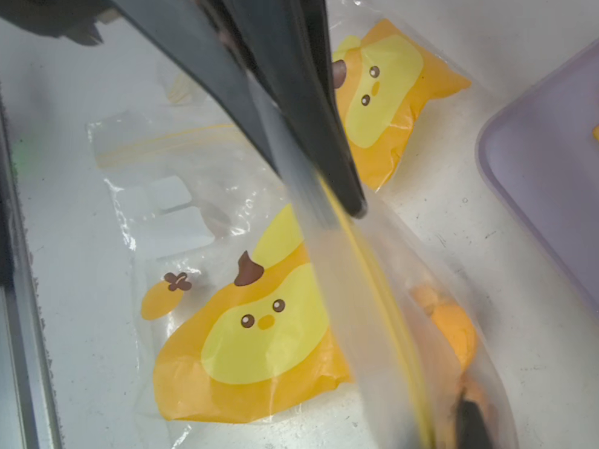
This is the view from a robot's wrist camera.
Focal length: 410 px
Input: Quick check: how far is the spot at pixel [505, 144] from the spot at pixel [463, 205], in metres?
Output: 0.057 metres
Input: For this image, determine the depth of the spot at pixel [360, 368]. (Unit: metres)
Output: 0.090 metres
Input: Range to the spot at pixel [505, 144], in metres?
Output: 0.274 metres
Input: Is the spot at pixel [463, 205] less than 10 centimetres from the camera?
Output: no
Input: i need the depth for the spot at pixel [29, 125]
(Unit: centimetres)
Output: 43.2 centimetres
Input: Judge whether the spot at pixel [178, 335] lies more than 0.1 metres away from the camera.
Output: yes
